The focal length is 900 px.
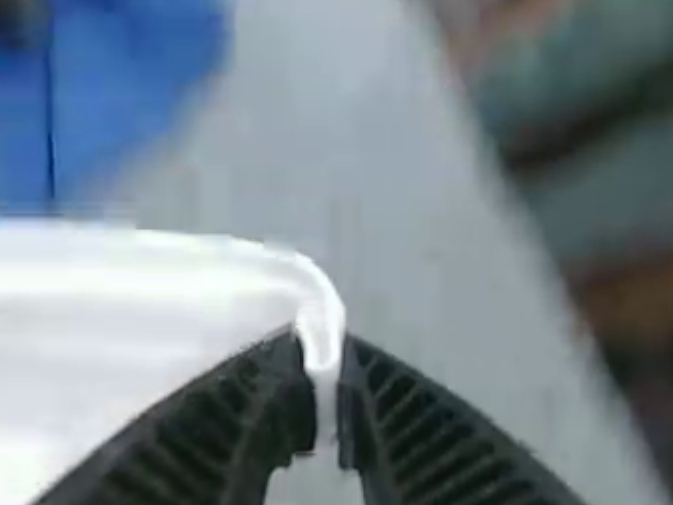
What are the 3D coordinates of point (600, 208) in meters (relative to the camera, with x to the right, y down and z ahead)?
(0.328, -0.055, 1.114)

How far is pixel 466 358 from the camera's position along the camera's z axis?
447 mm

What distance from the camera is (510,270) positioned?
48.4 centimetres

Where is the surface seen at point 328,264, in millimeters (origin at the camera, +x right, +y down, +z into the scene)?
(-4, 6, 422)

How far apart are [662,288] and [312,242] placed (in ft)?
3.21

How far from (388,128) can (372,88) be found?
23mm

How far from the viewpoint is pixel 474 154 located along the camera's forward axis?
0.50 m

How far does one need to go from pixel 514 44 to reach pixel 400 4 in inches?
23.30

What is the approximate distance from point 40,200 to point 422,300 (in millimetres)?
185

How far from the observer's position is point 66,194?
1.202 ft

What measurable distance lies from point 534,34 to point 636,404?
782mm

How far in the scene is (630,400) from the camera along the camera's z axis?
60.90 inches

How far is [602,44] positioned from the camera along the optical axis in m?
0.99

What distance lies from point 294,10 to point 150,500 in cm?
39.6

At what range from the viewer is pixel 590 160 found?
1096 mm

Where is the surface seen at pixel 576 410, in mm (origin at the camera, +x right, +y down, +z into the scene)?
(126, 83, 475)

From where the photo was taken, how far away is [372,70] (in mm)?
479

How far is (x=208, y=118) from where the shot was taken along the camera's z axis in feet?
1.36
